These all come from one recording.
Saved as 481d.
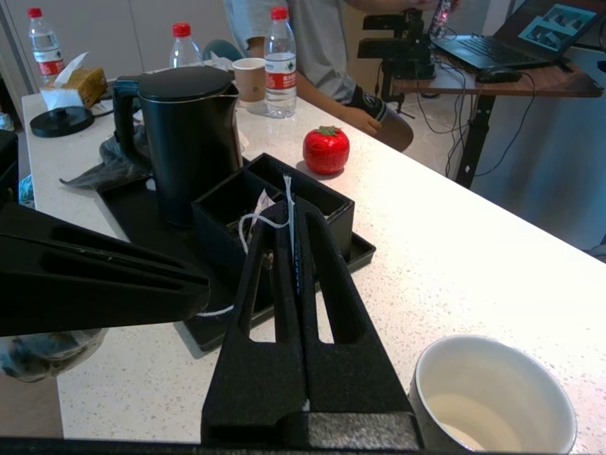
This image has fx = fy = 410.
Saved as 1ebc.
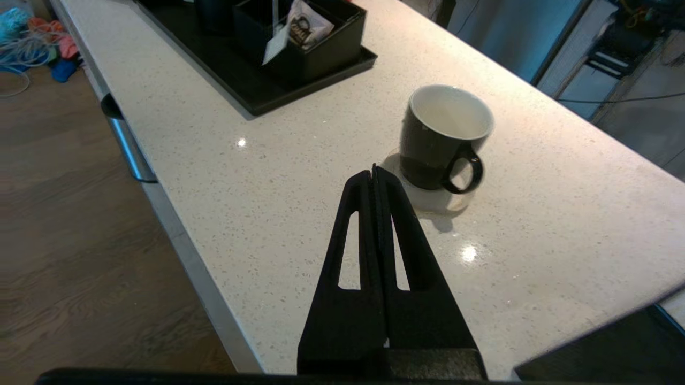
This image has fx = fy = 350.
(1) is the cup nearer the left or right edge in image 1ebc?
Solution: right
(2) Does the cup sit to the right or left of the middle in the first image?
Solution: right
